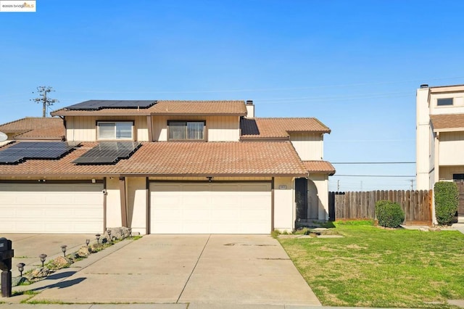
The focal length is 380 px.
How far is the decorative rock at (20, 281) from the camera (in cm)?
812.9
